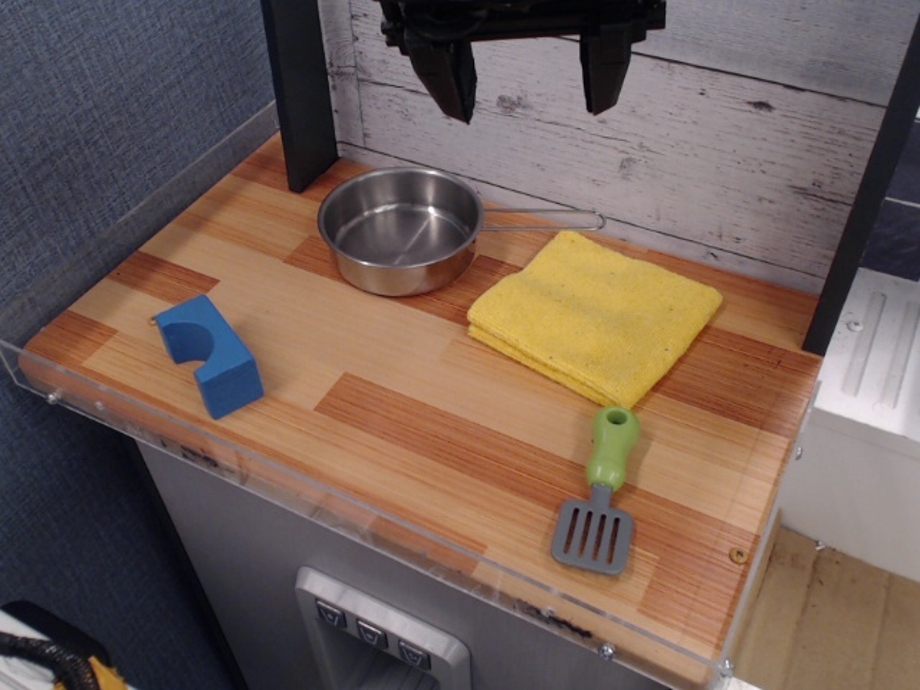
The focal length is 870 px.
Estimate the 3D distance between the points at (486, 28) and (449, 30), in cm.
1.4
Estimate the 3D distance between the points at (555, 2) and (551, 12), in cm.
0.5
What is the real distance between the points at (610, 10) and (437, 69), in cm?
6.7
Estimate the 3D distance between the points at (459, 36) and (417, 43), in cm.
1.7
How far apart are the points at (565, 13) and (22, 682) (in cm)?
28.1
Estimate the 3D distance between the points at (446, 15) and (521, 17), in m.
0.028
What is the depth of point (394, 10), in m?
0.316
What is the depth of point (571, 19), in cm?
30.9
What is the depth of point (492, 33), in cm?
31.9
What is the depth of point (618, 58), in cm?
31.1
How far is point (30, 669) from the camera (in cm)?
26.7
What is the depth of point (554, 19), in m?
0.309
